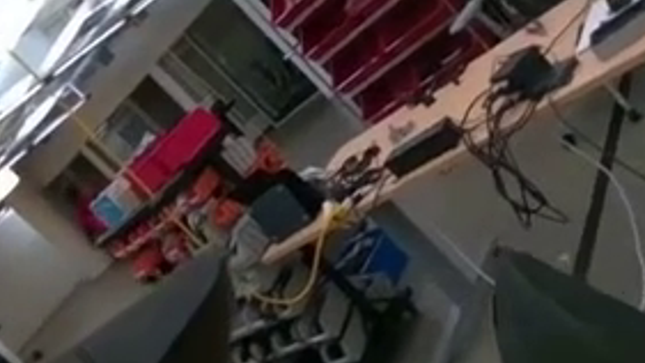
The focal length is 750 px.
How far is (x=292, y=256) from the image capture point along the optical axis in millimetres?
3096

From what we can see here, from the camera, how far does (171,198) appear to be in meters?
3.112

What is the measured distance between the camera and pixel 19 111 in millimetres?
5177

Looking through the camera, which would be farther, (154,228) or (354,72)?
(354,72)

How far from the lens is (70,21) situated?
5288mm

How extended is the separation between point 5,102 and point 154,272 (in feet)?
7.491

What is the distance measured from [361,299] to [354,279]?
5.66 inches

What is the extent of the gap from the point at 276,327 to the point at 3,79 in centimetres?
304.0

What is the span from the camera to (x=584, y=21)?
2.164 metres

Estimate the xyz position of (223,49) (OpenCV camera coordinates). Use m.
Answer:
(-0.749, -0.996, 5.569)

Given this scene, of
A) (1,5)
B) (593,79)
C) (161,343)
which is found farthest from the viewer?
(1,5)

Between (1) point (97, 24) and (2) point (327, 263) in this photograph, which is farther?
(1) point (97, 24)

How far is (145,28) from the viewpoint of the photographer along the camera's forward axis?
5452mm

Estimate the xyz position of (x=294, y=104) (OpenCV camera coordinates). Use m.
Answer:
(-0.218, -0.596, 5.744)

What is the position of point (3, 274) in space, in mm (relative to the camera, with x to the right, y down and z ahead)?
(-2123, 618, 4876)

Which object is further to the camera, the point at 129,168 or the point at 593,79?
the point at 129,168

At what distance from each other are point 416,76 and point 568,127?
1693 mm

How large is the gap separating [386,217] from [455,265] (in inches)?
15.00

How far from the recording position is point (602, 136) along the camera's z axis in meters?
3.491

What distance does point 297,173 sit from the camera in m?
2.900

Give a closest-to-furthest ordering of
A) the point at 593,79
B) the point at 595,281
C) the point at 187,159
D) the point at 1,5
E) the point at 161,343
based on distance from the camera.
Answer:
the point at 161,343
the point at 593,79
the point at 595,281
the point at 187,159
the point at 1,5

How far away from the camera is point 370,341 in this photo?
3.329 metres

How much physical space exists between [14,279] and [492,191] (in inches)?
124.07
